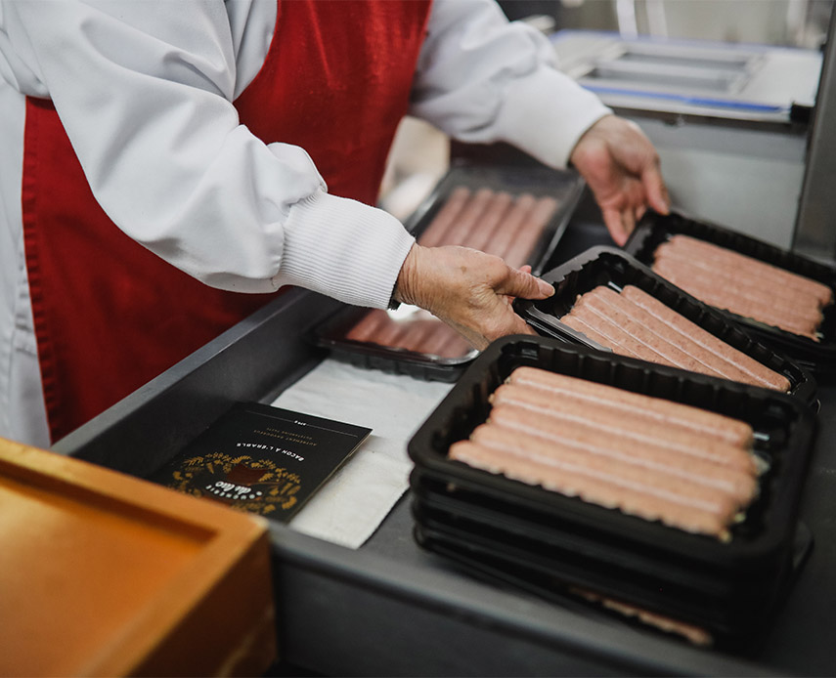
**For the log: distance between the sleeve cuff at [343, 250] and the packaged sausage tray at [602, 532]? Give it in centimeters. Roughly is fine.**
28

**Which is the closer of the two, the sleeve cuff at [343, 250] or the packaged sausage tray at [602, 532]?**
packaged sausage tray

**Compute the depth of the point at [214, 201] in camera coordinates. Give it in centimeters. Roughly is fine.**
73

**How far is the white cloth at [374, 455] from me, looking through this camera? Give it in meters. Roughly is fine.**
0.77

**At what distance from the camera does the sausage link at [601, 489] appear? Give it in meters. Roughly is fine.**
0.60

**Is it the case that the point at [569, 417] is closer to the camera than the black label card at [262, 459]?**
Yep.

